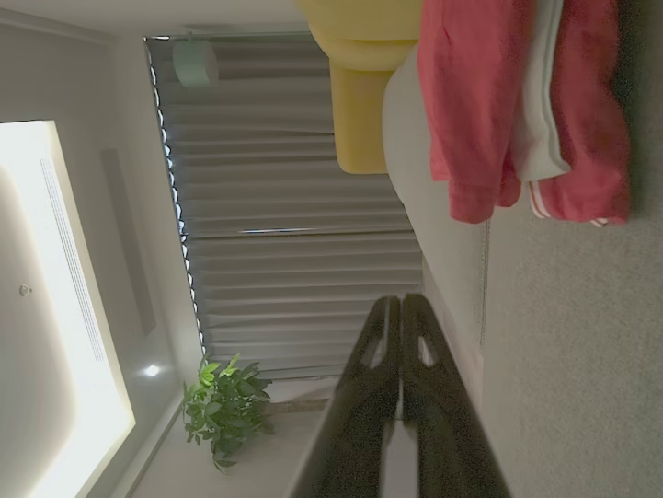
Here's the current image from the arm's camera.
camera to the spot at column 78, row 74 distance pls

3.28 m

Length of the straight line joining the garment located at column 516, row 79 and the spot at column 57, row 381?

3.55 m

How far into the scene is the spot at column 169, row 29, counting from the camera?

3.40 m

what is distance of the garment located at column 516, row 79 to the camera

0.18 m

